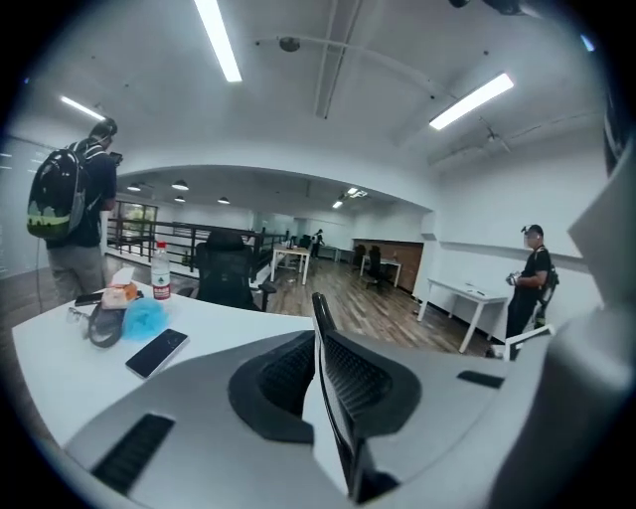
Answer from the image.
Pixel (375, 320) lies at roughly 2.14 m from the camera.
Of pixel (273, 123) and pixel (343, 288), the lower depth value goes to pixel (273, 123).
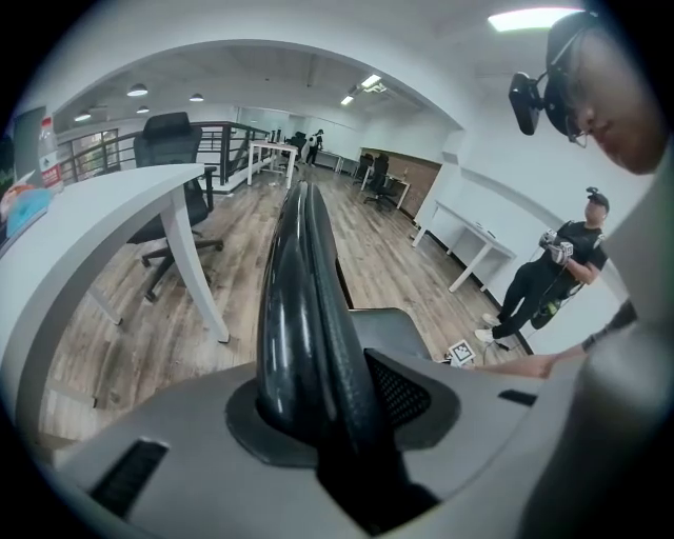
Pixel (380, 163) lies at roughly 3.04 m from the camera.
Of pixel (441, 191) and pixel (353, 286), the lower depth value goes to pixel (353, 286).
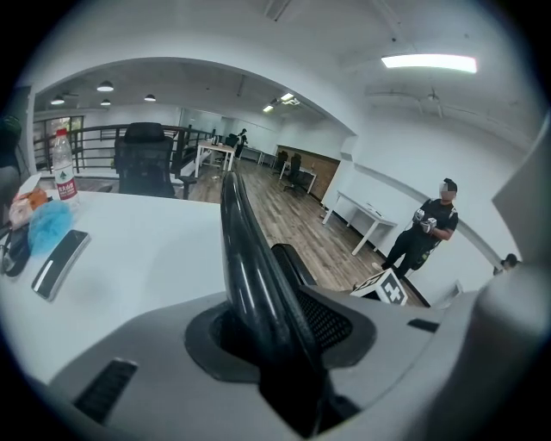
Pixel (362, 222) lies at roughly 2.79 m from the camera.
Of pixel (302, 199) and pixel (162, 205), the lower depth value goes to pixel (162, 205).
